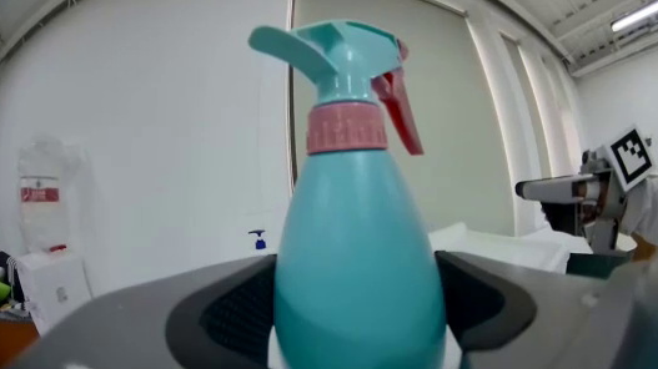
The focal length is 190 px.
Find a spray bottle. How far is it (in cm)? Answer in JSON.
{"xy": [355, 272], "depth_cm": 5.3}
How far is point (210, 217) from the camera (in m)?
0.521
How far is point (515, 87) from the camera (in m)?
1.126
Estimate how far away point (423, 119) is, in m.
1.007
